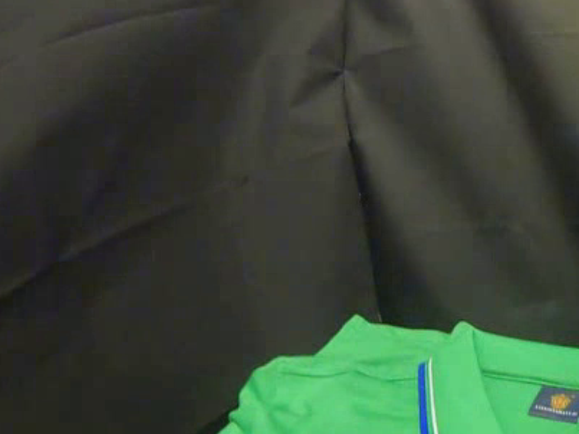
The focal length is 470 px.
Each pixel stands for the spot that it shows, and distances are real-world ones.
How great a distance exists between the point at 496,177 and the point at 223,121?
0.464m

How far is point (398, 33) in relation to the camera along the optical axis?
770 millimetres

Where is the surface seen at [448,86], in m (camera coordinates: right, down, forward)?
(0.240, -0.260, 0.751)

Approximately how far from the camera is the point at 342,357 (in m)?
0.303

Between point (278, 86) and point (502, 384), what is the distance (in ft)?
2.165

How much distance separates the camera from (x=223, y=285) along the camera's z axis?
705 millimetres

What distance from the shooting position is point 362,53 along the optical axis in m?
0.804

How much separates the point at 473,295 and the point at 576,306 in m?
0.195

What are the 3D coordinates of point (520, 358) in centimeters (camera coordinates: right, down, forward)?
(12.3, 8.7, 22.0)

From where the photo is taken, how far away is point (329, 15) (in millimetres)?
798

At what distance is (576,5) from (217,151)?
61.2cm

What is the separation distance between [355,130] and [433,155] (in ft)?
0.492

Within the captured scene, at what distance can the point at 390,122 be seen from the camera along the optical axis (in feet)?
2.662

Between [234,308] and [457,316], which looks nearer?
[234,308]

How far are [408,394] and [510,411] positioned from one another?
0.066 metres

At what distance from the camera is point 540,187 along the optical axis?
711 mm

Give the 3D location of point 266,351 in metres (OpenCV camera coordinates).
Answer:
(-0.045, 0.237, 0.740)

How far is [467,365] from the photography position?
0.229 meters

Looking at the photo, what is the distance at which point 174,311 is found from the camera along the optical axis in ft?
2.172

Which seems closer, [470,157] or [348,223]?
[470,157]

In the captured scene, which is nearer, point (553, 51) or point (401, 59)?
point (553, 51)
